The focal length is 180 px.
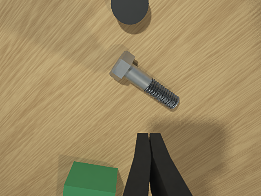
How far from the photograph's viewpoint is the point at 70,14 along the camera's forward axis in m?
0.16

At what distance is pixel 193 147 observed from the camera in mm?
217

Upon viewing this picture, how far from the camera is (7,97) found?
0.632ft

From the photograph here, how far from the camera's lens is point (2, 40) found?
171mm

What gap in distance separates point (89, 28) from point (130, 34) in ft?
0.13

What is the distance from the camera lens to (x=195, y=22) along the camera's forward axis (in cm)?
16.4

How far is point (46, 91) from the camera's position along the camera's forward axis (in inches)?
7.49

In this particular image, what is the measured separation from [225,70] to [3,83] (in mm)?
230

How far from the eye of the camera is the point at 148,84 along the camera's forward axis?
166 mm

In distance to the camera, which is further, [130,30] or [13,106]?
[13,106]

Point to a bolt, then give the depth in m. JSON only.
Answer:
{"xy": [142, 80], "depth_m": 0.165}

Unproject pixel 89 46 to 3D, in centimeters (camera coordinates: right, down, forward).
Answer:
(-4.0, -5.0, 17.2)

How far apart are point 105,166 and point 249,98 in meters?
0.18

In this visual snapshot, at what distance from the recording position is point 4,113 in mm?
200

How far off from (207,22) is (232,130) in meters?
0.12

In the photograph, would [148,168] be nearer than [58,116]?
Yes

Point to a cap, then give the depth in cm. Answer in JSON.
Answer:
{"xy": [129, 10], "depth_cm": 14.6}

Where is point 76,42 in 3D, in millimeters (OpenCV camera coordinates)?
(-52, -53, 171)

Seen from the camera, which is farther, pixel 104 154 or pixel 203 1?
pixel 104 154
